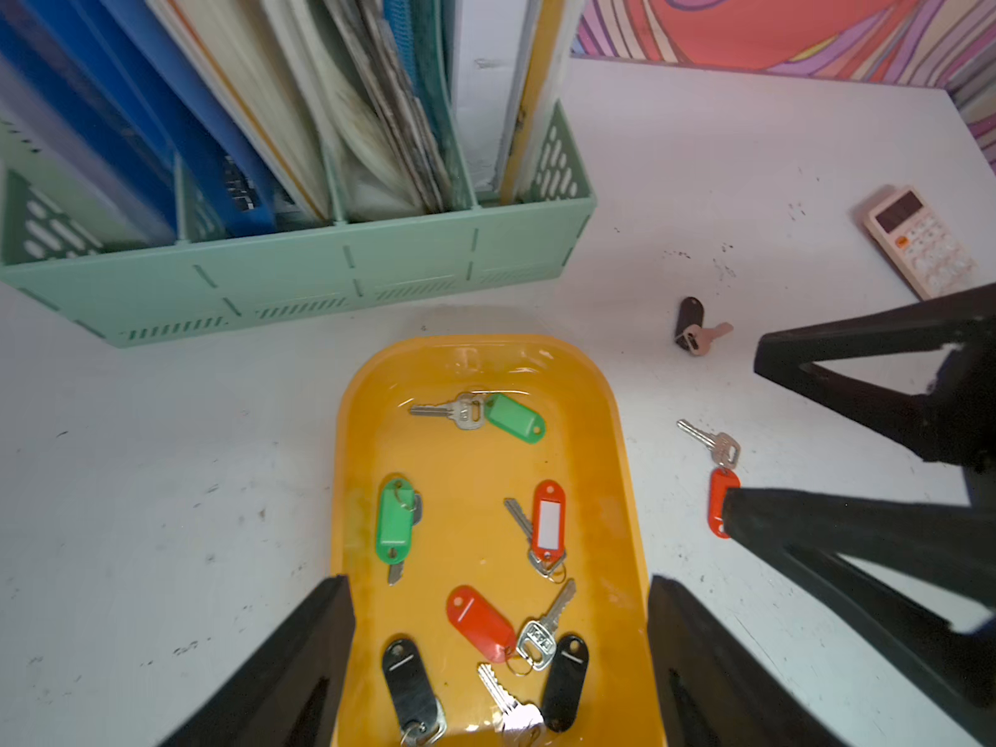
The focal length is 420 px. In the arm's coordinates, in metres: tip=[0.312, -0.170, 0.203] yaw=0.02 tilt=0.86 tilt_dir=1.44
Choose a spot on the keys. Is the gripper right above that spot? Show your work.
Keys: at (546, 521)
Going straight down, the gripper lands at: (445, 567)
Offset right in the picture ≈ 0.068 m
Offset up in the picture ≈ 0.027 m
Picture right, in the arm's axes = (cos(yaw), sin(yaw)) = (cos(0.02), sin(0.02)) = (1.000, 0.020)
Picture up, in the arm's axes = (-sin(yaw), cos(yaw)) = (-0.020, 1.000)
Move = offset right × picture right + offset up × picture up = 0.068 × (1.000, 0.020) + 0.027 × (-0.020, 1.000) = (0.067, 0.028) m
Target = tip + move = (0.312, -0.170) + (0.067, 0.028) = (0.379, -0.142) m
Length of the move = √(0.067² + 0.028²) = 0.073 m
Lined up (within 0.02 m)? 0.073 ≥ 0.02, so no
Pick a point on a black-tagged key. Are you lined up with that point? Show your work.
Black-tagged key: at (688, 321)
Going straight down, the gripper lands at: (445, 567)
Offset right in the picture ≈ 0.203 m
Offset up in the picture ≈ 0.182 m
Picture right, in the arm's axes = (cos(yaw), sin(yaw)) = (cos(0.02), sin(0.02)) = (1.000, 0.020)
Picture up, in the arm's axes = (-sin(yaw), cos(yaw)) = (-0.020, 1.000)
Move = offset right × picture right + offset up × picture up = 0.203 × (1.000, 0.020) + 0.182 × (-0.020, 1.000) = (0.199, 0.186) m
Target = tip + move = (0.312, -0.170) + (0.199, 0.186) = (0.511, 0.016) m
Length of the move = √(0.199² + 0.186²) = 0.272 m
Lined up (within 0.02 m)? 0.272 ≥ 0.02, so no
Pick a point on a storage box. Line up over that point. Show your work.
Storage box: at (479, 343)
Going straight down, the gripper lands at: (445, 567)
Offset right in the picture ≈ 0.012 m
Offset up in the picture ≈ 0.121 m
Picture right, in the arm's axes = (cos(yaw), sin(yaw)) = (cos(0.02), sin(0.02)) = (1.000, 0.020)
Picture up, in the arm's axes = (-sin(yaw), cos(yaw)) = (-0.020, 1.000)
Move = offset right × picture right + offset up × picture up = 0.012 × (1.000, 0.020) + 0.121 × (-0.020, 1.000) = (0.010, 0.121) m
Target = tip + move = (0.312, -0.170) + (0.010, 0.121) = (0.322, -0.049) m
Length of the move = √(0.010² + 0.121²) = 0.121 m
Lined up already (within 0.02 m)? 0.121 ≥ 0.02, so no
